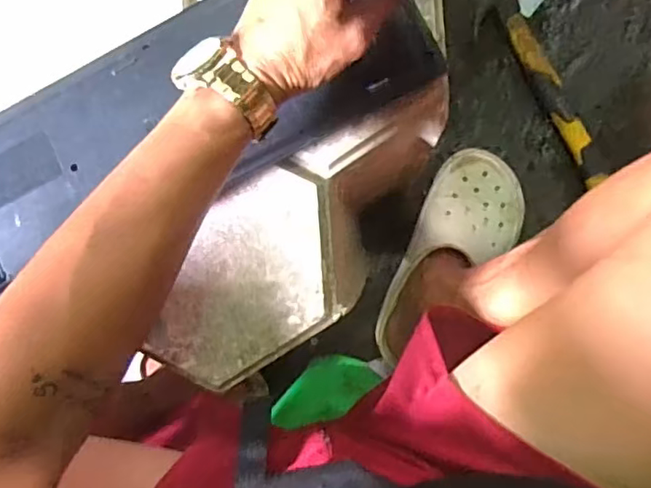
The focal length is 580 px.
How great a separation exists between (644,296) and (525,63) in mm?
406

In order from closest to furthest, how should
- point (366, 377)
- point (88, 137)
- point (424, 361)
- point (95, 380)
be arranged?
point (95, 380), point (88, 137), point (424, 361), point (366, 377)

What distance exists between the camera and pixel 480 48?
26.85 inches

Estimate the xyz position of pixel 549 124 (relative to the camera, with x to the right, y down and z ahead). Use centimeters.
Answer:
(25.4, -13.8, 69.8)

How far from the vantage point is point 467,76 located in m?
0.691

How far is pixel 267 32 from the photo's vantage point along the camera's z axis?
337mm

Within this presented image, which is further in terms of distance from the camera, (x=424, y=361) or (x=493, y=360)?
(x=424, y=361)

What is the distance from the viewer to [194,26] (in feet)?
1.467

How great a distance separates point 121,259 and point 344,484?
20.4cm

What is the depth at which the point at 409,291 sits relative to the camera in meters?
0.633

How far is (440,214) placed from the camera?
0.648 metres

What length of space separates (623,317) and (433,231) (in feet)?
0.983

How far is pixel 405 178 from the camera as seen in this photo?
0.685 m

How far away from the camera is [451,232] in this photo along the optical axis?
0.646 meters

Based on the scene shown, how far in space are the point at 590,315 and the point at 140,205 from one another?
0.272 meters

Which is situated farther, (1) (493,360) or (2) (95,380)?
(1) (493,360)

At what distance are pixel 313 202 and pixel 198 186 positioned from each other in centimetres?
14.2

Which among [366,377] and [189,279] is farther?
[366,377]

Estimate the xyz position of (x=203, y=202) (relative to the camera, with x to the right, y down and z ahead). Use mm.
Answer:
(-73, -25, 339)

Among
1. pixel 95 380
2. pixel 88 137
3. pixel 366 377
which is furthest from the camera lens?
pixel 366 377

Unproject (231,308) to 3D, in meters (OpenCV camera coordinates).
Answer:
(-0.076, 0.051, 0.461)

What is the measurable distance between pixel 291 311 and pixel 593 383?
0.208m

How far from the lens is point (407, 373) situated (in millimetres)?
496
